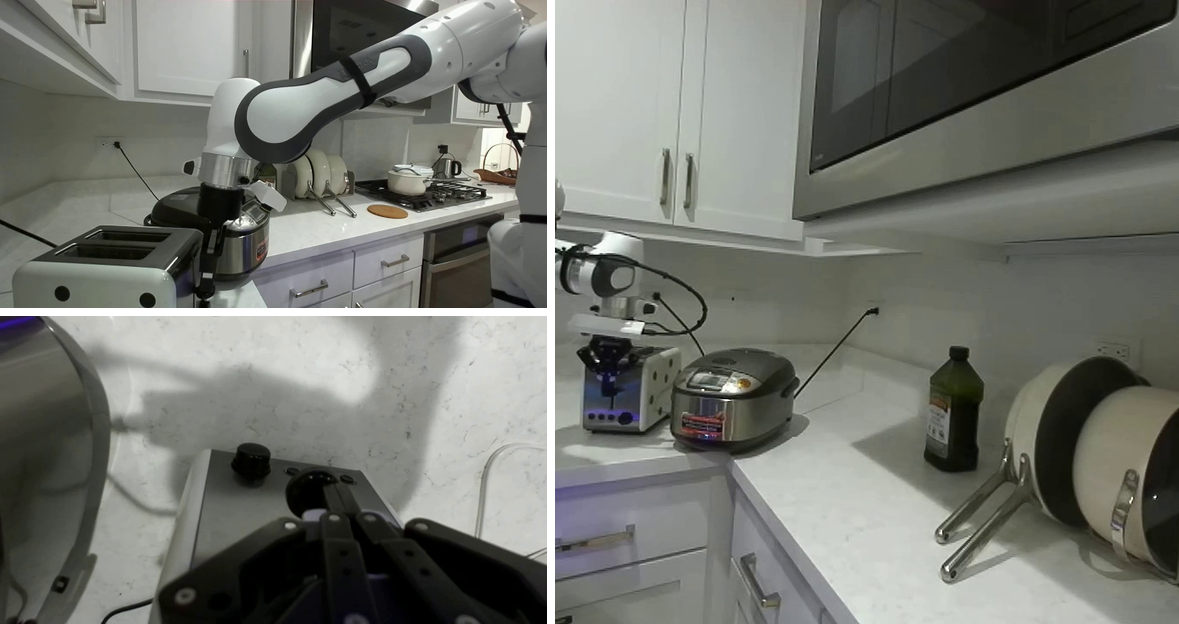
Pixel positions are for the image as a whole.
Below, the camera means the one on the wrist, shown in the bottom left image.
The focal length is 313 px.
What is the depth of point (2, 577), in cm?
14.3
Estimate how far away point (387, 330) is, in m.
0.247
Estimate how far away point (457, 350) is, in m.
0.261
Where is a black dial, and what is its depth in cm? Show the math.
Position in the image: (252, 463)
Opposite edges: (231, 461), (270, 461)
Apparent size = 270 - 231 = 39 px
True size ~ 3.0 cm
Distance from the camera = focal length * true size / apparent size = 313 * 3.0 / 39 = 24.1 cm
